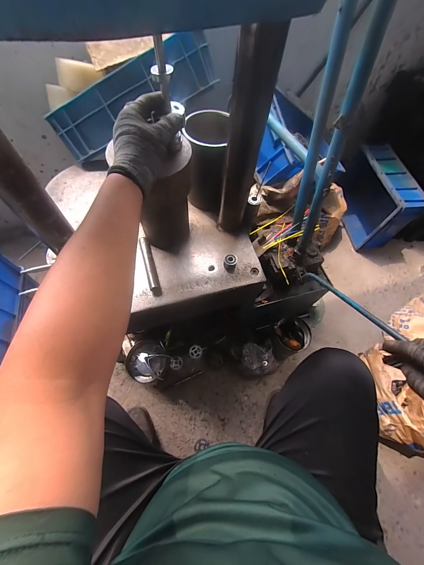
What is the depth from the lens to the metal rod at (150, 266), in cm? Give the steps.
Opposite edges: (142, 237), (157, 297)
Actual span across the line of sight ≈ 14.4 cm
Apparent span = √((157 − 142)² + (297 − 237)²) = 62 px
Focal length ≈ 240 px
Depth = focal length × actual span / apparent span = 240 × 14.4 / 62 = 55.7 cm
